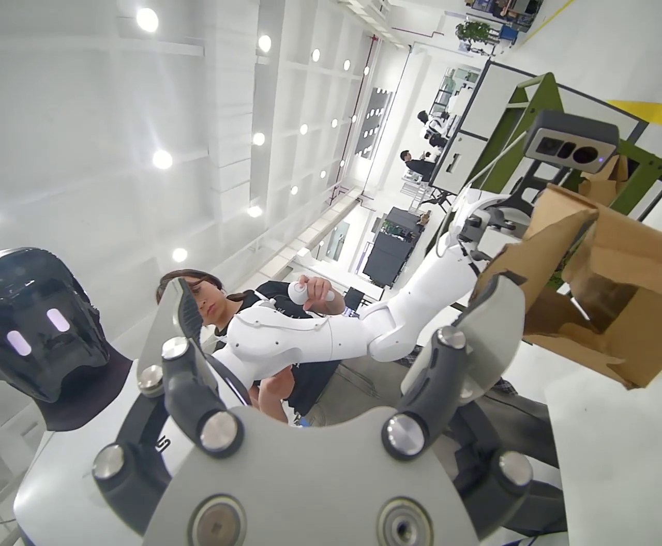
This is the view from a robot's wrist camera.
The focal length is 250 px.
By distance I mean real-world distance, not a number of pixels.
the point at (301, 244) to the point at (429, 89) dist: 3.95m
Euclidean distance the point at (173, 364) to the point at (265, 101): 4.84m
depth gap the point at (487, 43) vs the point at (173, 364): 3.08m
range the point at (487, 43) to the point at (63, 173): 5.51m
